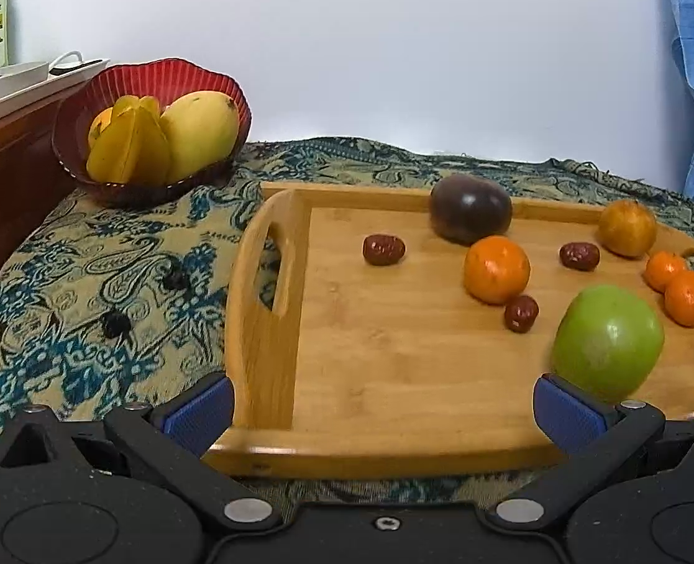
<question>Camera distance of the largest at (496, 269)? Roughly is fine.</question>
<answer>The largest at (496, 269) sits 0.27 m from the camera.</answer>
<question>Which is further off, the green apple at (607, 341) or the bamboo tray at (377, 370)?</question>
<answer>For the green apple at (607, 341) versus the bamboo tray at (377, 370), the deeper object is the bamboo tray.</answer>
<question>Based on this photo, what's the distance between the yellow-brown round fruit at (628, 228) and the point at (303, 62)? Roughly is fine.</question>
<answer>The straight-line distance between the yellow-brown round fruit at (628, 228) and the point at (303, 62) is 0.48 m.</answer>
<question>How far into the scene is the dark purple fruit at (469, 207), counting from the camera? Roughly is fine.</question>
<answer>The dark purple fruit at (469, 207) sits 0.32 m from the camera.</answer>
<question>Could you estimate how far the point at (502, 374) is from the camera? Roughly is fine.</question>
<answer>The z-distance from the camera to the point at (502, 374) is 0.23 m.</answer>
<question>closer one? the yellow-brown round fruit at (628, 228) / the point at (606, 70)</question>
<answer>When the yellow-brown round fruit at (628, 228) and the point at (606, 70) are compared by distance to the camera, the closer is the yellow-brown round fruit at (628, 228).</answer>
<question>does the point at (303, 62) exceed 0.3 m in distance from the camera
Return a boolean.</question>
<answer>True</answer>
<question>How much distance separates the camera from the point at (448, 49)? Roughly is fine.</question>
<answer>The point at (448, 49) appears at a camera distance of 0.59 m.</answer>
